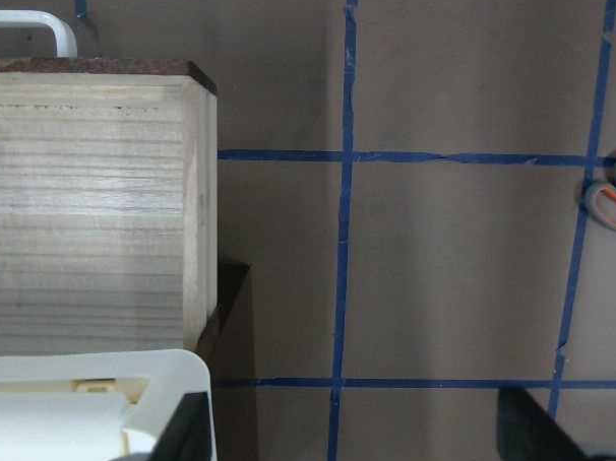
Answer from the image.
Next: depth of the spot at pixel <166, 12> minus depth of the spot at pixel <58, 255>. -> 78 millimeters
What distance is there between the spot at pixel <58, 255> and the spot at pixel <166, 12>? -> 234 millimeters
Taking depth into account, what's the distance between the spot at pixel <578, 295> and the spot at pixel <570, 272>? -> 28 millimeters
Depth estimate for the spot at pixel <154, 210>, please. -> 340 millimeters
Which object lies further away from the lens, the spot at pixel <433, 65> or the spot at pixel <603, 435>? -> the spot at pixel <603, 435>
the camera and the spot at pixel <570, 272> more than 620 millimeters apart? -> nope
